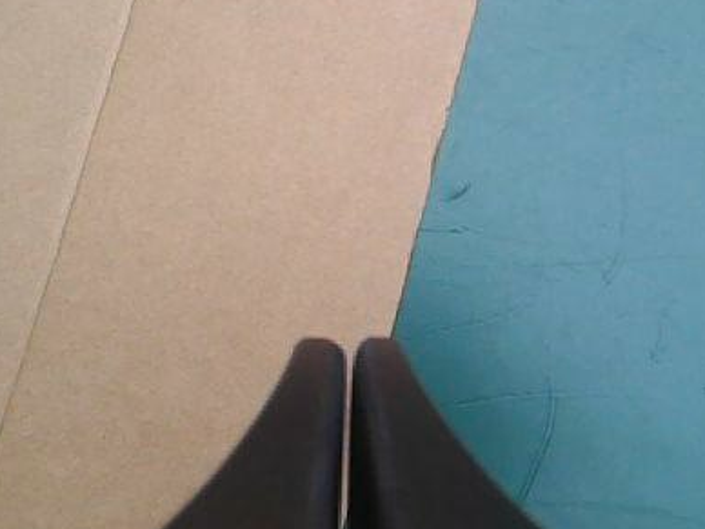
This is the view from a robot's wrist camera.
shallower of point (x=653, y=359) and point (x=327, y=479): Point (x=327, y=479).
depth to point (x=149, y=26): 25.5 cm.
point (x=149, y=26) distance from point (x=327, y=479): 19.8 cm.
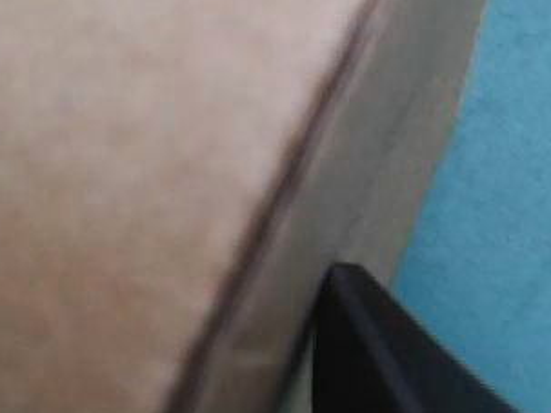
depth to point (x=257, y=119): 7.4 cm.
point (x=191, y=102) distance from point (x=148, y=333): 1.9 cm.
